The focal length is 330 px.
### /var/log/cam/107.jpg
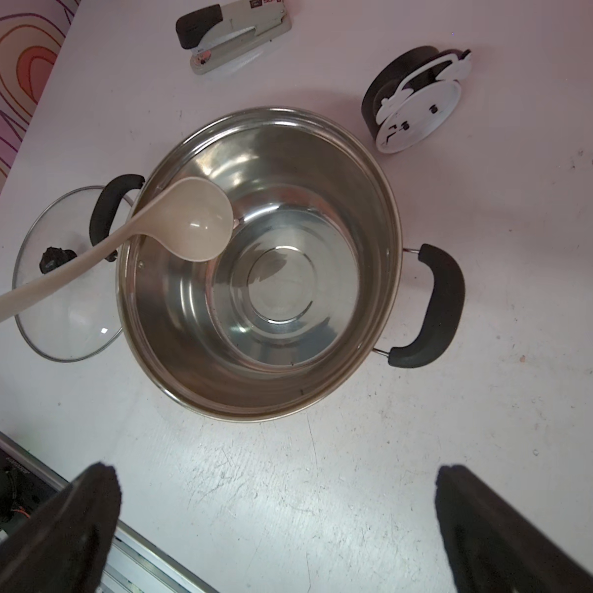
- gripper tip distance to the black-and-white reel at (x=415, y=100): 34 cm
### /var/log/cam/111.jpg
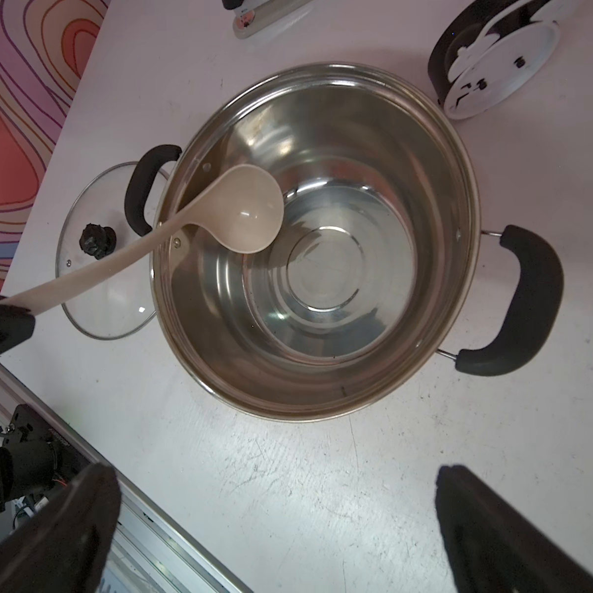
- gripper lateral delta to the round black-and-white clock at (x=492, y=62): Right: 17 cm
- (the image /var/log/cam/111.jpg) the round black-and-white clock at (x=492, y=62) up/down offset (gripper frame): Up: 13 cm
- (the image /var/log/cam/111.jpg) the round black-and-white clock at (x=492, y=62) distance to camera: 27 cm
